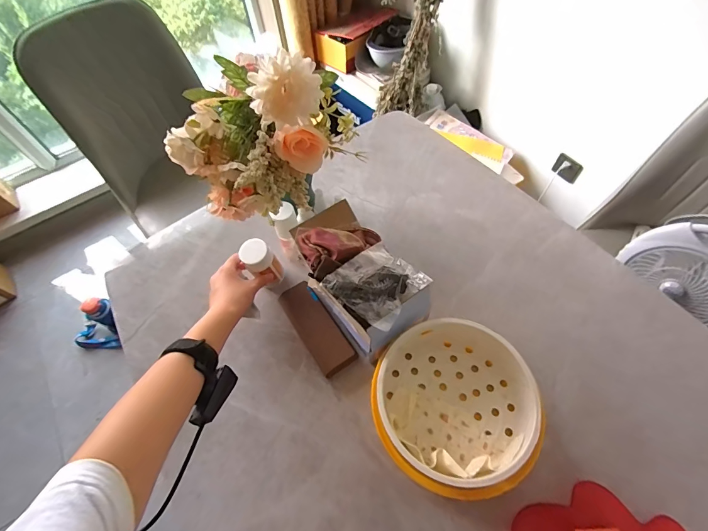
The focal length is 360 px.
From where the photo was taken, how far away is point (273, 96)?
34.2 centimetres

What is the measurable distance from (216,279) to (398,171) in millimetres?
441

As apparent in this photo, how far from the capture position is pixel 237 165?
38.7 centimetres

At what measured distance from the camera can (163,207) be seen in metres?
1.112

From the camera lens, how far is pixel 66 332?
1352mm

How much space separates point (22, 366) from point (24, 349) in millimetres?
66

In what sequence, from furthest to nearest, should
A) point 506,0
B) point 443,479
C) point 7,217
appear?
point 7,217 > point 506,0 > point 443,479

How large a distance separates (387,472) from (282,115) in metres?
0.466

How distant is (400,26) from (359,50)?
195mm

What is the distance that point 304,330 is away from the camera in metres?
0.597

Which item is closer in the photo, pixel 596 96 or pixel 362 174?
pixel 362 174

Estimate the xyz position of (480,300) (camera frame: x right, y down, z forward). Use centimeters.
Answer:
(21.6, 6.0, 62.2)

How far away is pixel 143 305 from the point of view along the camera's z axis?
2.088ft

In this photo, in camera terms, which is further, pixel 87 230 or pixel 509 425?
pixel 87 230

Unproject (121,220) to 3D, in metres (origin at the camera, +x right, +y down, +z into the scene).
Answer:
(-1.099, -0.211, 1.722)

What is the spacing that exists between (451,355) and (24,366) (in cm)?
157.9

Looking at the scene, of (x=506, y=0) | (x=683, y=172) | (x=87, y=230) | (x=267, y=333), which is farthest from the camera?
(x=87, y=230)

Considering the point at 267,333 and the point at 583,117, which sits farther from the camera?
the point at 583,117

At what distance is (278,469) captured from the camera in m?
0.510

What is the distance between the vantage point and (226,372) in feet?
1.549

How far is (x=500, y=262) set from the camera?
651 millimetres

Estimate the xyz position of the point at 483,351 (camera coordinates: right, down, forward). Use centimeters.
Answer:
(20.0, 13.3, 56.4)

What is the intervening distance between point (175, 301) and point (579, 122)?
1.348 metres
